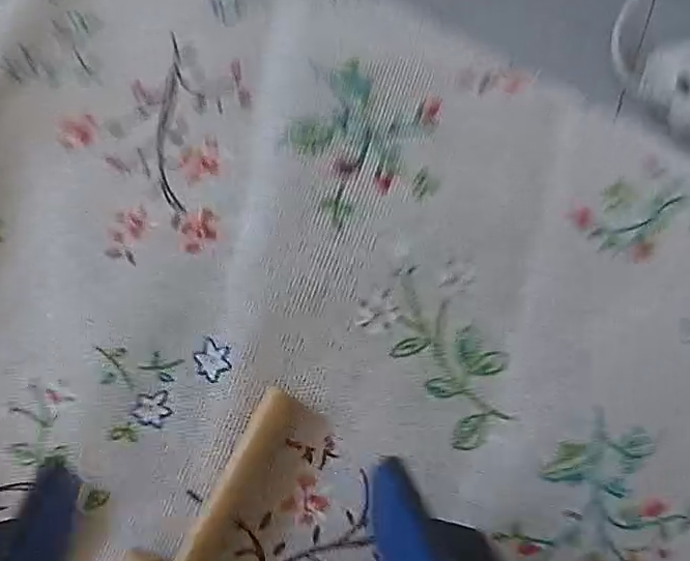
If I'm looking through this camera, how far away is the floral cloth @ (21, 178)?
~15.1 centimeters

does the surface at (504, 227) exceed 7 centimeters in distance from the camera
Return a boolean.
true

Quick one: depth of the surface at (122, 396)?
~14.2 centimeters

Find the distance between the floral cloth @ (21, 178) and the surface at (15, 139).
~1.2 centimeters

